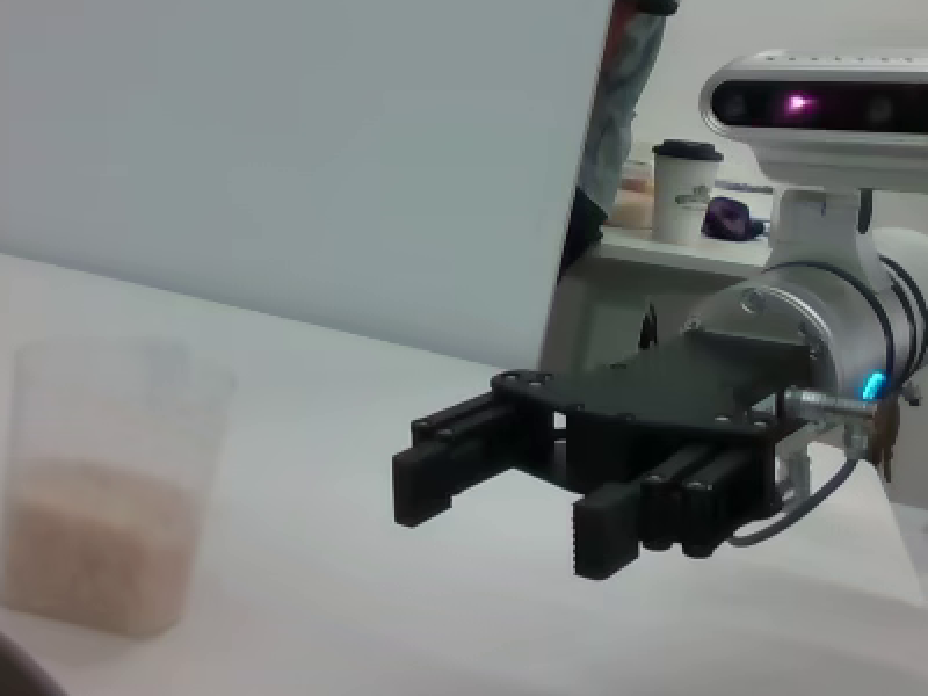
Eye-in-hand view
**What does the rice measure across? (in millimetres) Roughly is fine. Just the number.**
58

